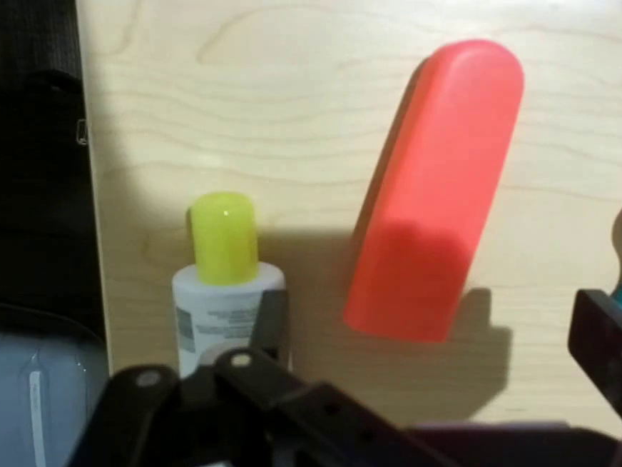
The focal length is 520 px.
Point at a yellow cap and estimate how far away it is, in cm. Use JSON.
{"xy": [224, 235], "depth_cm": 18.0}
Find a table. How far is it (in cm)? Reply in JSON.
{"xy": [588, 106], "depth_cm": 19.1}
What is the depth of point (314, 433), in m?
0.09
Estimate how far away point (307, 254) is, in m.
0.20
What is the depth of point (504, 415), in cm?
22.8
